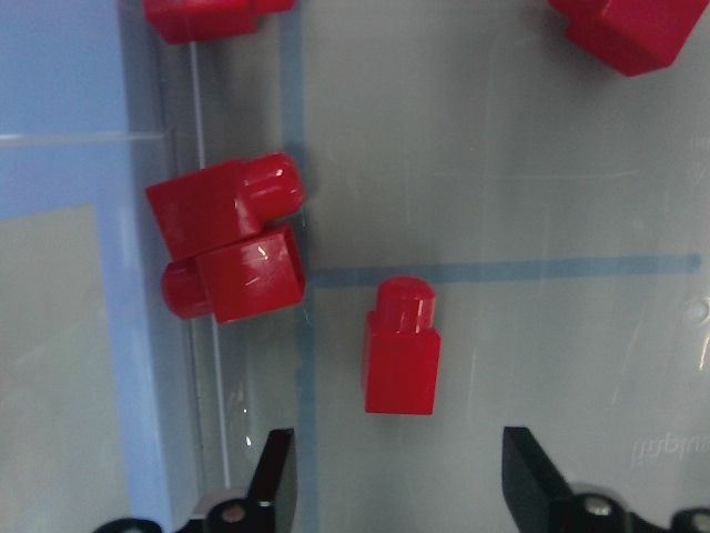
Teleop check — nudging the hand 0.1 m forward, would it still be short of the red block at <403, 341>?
no
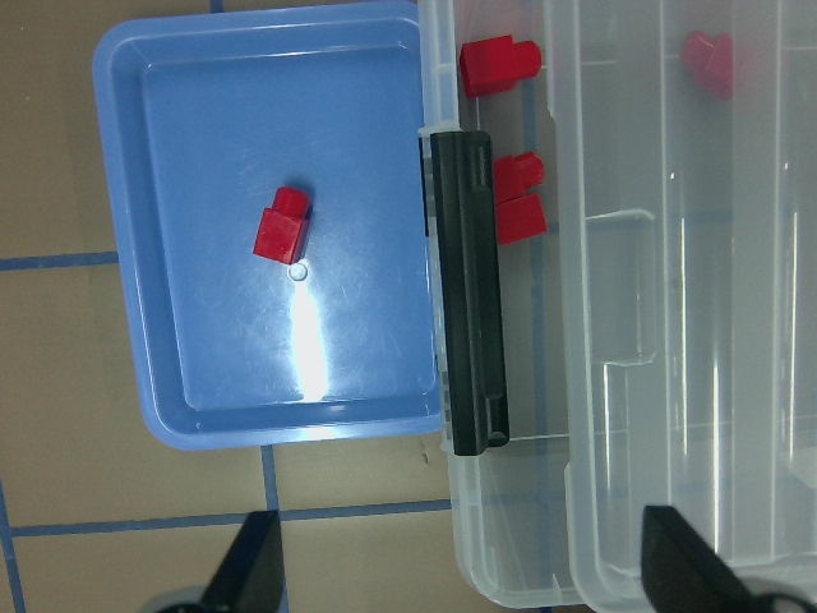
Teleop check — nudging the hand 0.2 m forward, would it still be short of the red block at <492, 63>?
yes
